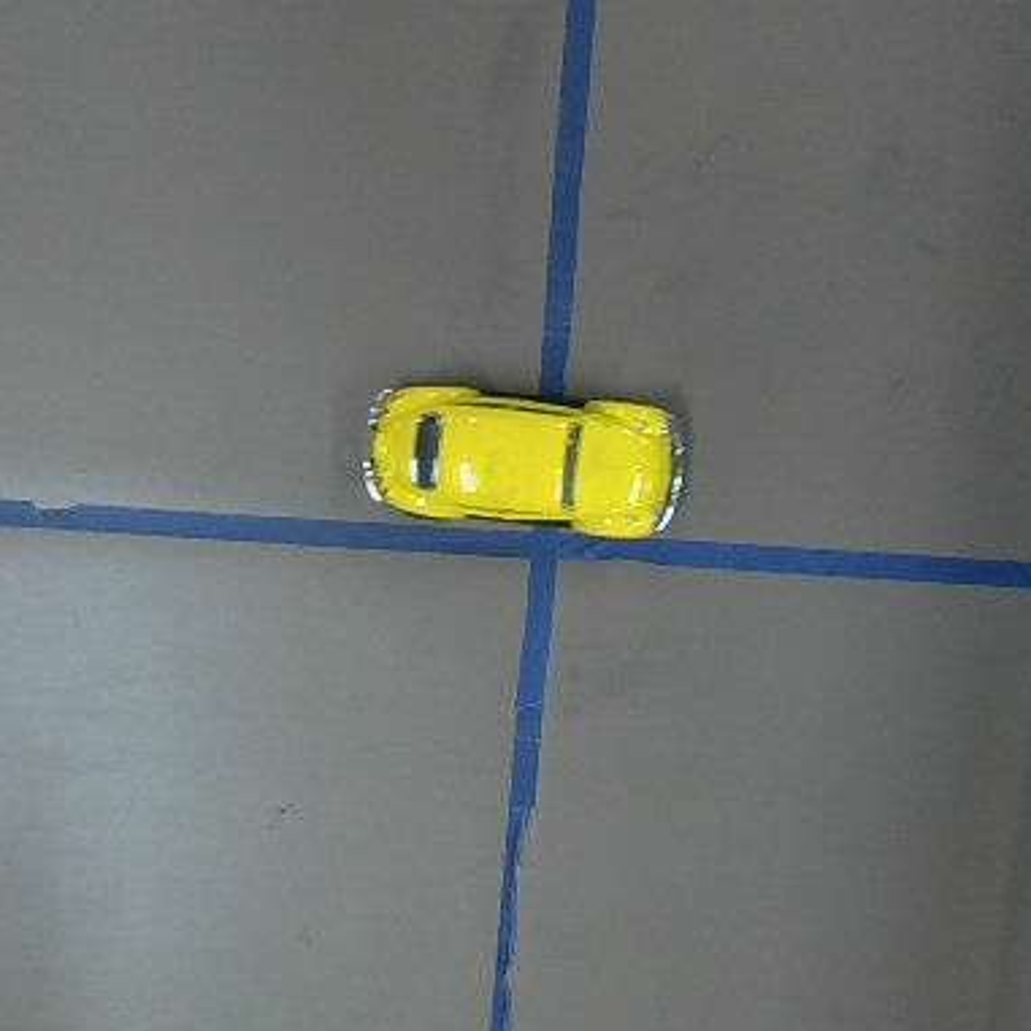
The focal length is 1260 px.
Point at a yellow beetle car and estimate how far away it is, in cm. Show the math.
Pixel: (458, 453)
Endpoints: (371, 443), (683, 476)
Apparent size = √((683 − 371)² + (476 − 443)²) = 314 px
Physical size ≈ 11.2 cm
Distance from the camera = focal length × physical size ÷ apparent size = 1260 × 11.2 ÷ 314 = 44.9 cm
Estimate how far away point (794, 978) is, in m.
0.501
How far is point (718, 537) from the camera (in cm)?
46.9
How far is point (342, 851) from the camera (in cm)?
49.4
